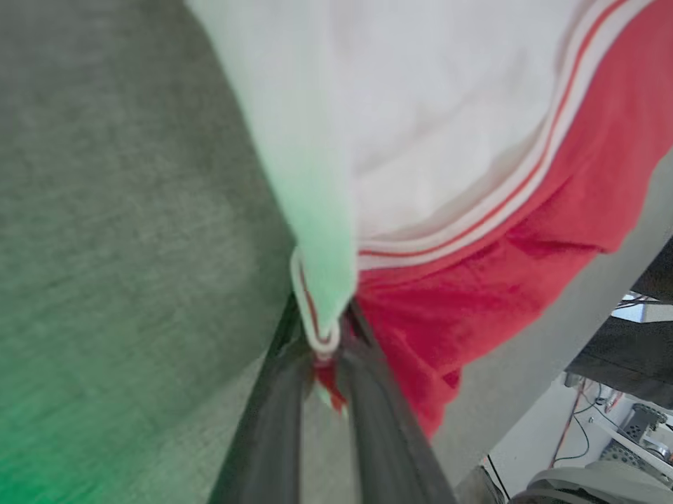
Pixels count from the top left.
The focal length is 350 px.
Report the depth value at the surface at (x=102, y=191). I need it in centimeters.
About 6.0 cm

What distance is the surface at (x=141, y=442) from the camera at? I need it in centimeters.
About 7.9 cm

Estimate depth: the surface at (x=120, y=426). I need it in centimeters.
About 7.6 cm

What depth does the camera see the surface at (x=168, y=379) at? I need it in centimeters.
About 7.7 cm

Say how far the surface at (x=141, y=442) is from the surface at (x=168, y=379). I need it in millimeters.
About 18 mm

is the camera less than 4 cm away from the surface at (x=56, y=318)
No

